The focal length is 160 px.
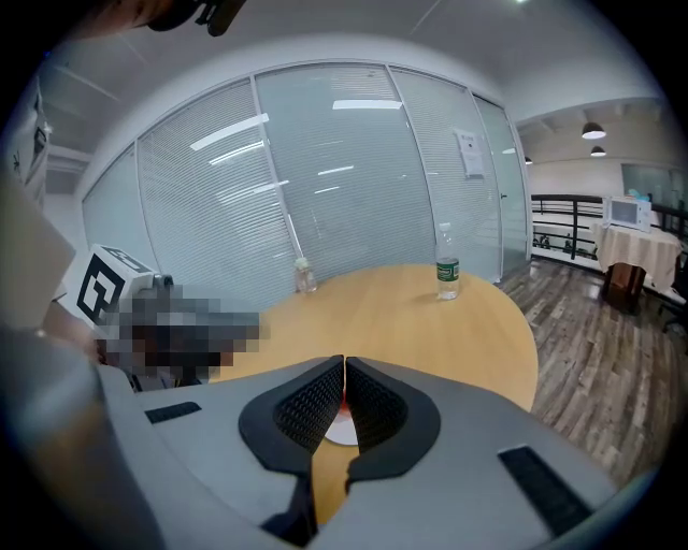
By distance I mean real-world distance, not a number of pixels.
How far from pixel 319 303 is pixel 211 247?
84.3 cm

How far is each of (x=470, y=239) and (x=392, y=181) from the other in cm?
95.3

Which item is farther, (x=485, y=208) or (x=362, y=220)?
(x=485, y=208)

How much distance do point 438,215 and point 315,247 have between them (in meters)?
1.002

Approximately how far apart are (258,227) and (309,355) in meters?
0.860

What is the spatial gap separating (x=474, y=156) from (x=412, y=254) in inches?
48.99

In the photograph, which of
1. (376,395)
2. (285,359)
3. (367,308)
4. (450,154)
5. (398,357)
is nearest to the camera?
(376,395)

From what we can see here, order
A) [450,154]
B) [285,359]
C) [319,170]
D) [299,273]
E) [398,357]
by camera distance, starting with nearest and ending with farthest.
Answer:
[398,357] < [285,359] < [299,273] < [319,170] < [450,154]

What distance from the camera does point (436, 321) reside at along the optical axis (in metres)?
0.376

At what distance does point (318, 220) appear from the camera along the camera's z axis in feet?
3.270

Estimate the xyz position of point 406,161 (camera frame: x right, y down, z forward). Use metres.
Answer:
(0.451, -0.844, 1.011)

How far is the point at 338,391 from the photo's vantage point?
0.089 metres

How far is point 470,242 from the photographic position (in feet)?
4.312

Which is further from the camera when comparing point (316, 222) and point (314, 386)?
point (316, 222)

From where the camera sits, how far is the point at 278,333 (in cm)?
52.8

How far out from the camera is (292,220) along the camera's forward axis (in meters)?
0.963

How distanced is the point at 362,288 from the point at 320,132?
40.44 inches

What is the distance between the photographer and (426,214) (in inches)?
45.06

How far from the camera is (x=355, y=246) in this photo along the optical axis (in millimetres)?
1088

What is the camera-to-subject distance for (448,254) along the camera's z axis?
0.401 metres

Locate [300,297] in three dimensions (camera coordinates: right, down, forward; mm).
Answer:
(-234, 109, 816)

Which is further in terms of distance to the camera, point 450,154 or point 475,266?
point 475,266

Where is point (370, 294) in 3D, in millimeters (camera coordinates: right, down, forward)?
(97, 75, 631)
